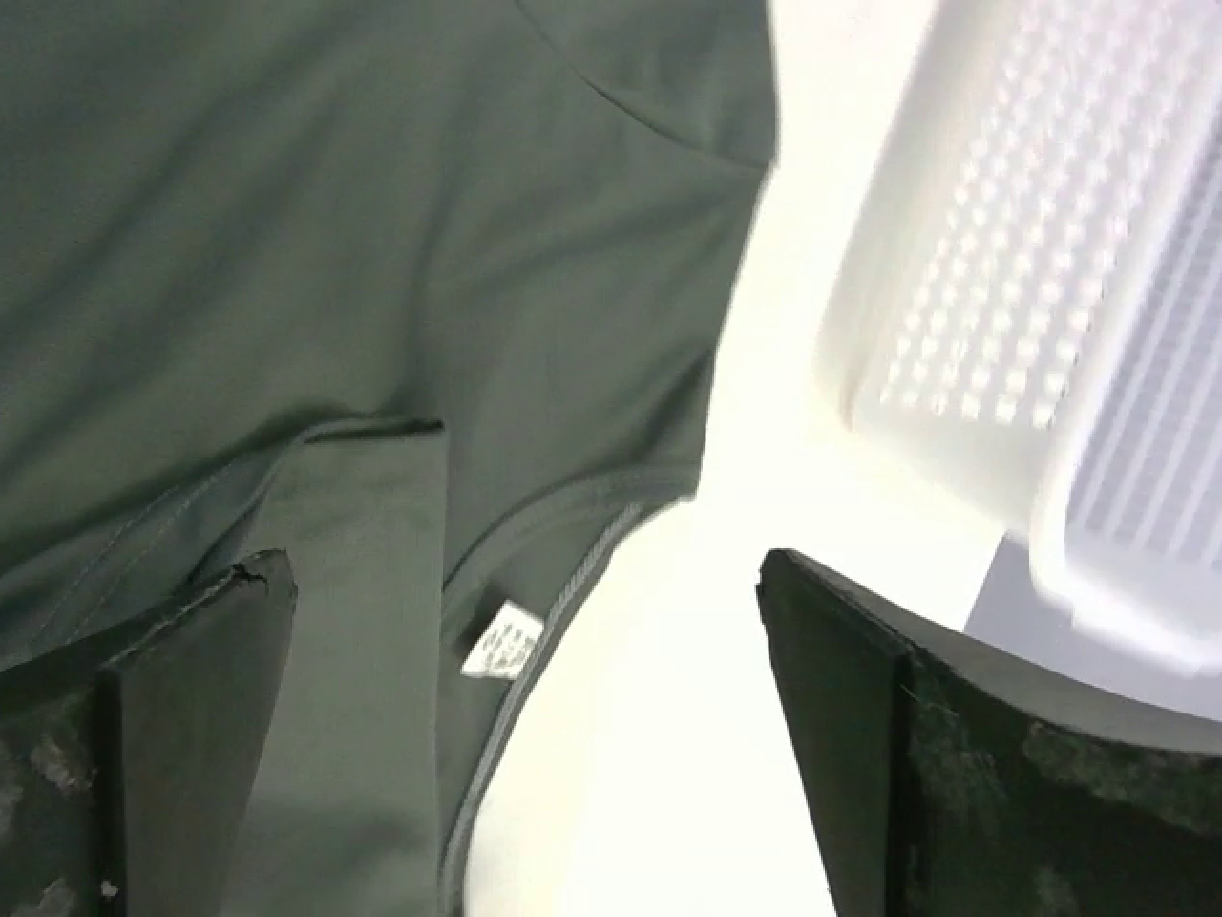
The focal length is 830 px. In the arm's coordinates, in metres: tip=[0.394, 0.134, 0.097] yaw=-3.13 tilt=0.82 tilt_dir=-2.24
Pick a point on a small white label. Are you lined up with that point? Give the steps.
Small white label: pixel (501, 640)
Where the gripper would land if lowered vertically: (334, 458)
Offset right in the image ≈ 0.052 m
Offset up in the image ≈ -0.071 m
Image right, in the arm's axes = (cos(yaw), sin(yaw)) = (cos(-3.13), sin(-3.13)) = (-1.000, -0.012)
Image up, in the arm's axes = (-sin(yaw), cos(yaw)) = (0.012, -1.000)
Move = offset right × image right + offset up × image up = 0.052 × (-1.000, -0.012) + (-0.071) × (0.012, -1.000) = (-0.053, 0.070) m
Target = tip + move = (0.394, 0.134) + (-0.053, 0.070) = (0.341, 0.204) m
Length of the move = √((-0.053)² + 0.070²) = 0.088 m
Lined up (within 0.02 m)? 0.088 ≥ 0.02, so no
